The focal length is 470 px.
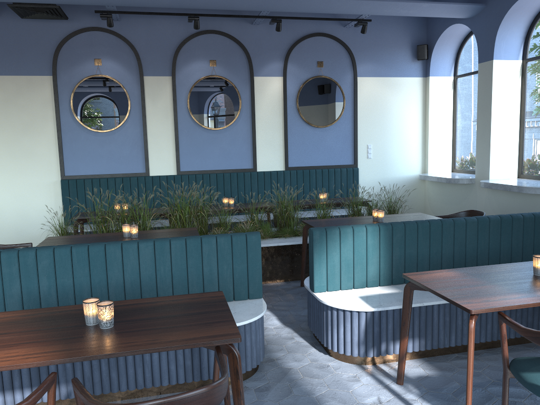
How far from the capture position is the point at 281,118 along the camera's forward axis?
7.73 meters

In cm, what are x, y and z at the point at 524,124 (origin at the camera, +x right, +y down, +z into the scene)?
(365, -112, 669)

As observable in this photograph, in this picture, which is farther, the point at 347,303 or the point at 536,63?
the point at 536,63

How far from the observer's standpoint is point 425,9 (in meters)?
6.54

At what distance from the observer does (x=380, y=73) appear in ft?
26.3

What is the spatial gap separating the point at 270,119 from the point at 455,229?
4442 mm

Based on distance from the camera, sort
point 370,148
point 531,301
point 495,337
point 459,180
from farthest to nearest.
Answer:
point 370,148
point 459,180
point 495,337
point 531,301

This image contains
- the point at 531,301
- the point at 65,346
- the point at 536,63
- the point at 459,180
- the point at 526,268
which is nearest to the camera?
the point at 65,346

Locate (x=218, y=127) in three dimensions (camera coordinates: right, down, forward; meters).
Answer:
(-0.82, -1.20, 7.50)

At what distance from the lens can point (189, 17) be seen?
21.8ft

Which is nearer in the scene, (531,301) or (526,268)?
(531,301)

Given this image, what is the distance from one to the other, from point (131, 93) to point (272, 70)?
2.25 meters

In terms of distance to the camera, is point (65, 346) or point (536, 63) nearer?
point (65, 346)

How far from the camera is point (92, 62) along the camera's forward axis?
6.98 metres

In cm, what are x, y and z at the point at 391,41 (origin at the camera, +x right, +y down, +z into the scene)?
(208, -275, 799)

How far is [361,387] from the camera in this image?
3.08 m

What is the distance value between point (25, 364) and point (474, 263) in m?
3.36

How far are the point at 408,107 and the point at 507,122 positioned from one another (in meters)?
1.85

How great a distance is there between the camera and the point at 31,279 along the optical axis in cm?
314

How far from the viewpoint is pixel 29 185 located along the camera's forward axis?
275 inches

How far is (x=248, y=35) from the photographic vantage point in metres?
7.45

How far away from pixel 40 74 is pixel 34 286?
15.7 feet

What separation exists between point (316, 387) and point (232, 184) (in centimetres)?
484
